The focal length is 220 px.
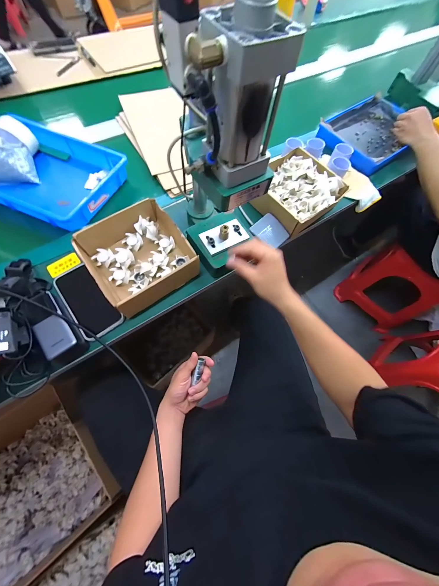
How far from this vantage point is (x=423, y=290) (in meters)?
0.947

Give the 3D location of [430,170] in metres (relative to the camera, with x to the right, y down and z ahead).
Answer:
(0.612, -0.355, 0.630)

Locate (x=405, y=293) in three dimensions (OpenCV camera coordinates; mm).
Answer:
(858, 2, 1005)

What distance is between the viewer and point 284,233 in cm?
53.4

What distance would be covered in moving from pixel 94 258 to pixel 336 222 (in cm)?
138.1

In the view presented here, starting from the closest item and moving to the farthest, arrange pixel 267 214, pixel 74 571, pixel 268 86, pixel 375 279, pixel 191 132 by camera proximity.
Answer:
pixel 268 86, pixel 191 132, pixel 267 214, pixel 74 571, pixel 375 279

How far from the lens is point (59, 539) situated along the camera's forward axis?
0.725 meters

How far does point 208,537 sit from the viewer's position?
1.096 feet

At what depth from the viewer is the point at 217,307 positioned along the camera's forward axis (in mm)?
1191

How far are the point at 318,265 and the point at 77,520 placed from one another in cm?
169.8

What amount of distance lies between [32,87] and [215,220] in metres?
0.868

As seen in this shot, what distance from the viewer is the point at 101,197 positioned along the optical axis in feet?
1.770

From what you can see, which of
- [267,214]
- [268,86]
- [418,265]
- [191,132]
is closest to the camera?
[268,86]

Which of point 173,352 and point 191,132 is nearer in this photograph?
point 191,132

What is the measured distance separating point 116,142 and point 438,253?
3.763 feet

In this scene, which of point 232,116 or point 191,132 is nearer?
point 232,116

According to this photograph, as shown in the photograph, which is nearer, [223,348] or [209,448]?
[209,448]

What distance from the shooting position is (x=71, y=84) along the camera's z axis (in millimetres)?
797

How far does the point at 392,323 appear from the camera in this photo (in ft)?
3.731

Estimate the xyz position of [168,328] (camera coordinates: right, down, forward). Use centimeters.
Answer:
(-27.3, 18.9, 114.3)

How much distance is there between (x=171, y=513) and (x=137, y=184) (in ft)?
2.383

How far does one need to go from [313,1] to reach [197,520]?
190.7cm

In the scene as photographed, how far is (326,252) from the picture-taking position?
146.6cm
